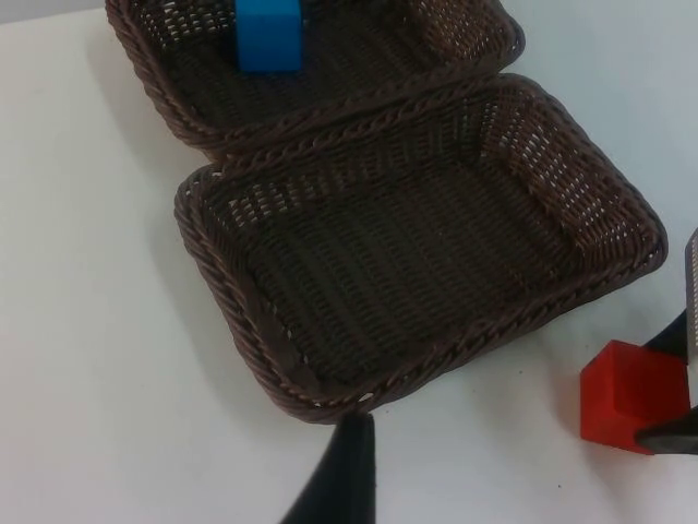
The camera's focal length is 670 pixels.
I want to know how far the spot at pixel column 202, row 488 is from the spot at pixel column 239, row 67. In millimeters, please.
332 millimeters
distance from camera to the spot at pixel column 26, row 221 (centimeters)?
47.8 centimeters
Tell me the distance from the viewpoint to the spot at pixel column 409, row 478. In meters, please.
0.409 meters
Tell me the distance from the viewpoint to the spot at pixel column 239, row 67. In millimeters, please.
547 millimeters
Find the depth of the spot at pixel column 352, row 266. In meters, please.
0.470 meters
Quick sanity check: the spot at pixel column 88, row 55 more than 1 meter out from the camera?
nope
